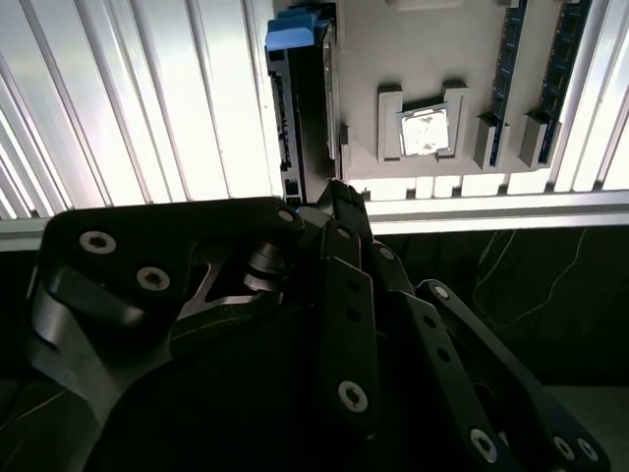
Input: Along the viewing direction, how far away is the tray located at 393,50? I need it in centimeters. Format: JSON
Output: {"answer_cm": 27}
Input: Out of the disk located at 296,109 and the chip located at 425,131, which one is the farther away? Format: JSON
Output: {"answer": "chip"}
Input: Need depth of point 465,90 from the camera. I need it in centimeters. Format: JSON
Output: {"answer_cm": 28}
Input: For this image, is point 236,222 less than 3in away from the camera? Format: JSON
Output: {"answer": false}
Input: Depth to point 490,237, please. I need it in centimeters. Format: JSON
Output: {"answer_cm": 133}
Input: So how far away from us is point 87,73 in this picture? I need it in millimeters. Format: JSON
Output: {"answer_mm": 298}
